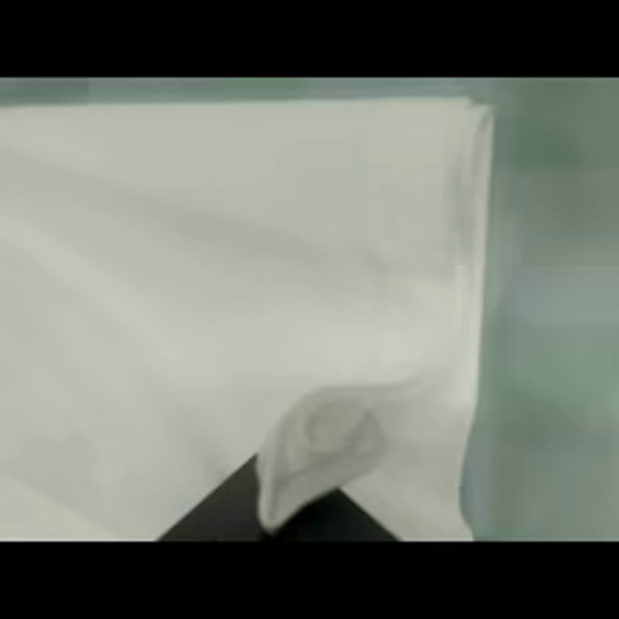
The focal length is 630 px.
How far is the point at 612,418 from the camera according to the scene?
0.182 metres

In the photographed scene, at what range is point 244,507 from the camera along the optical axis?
0.487 ft
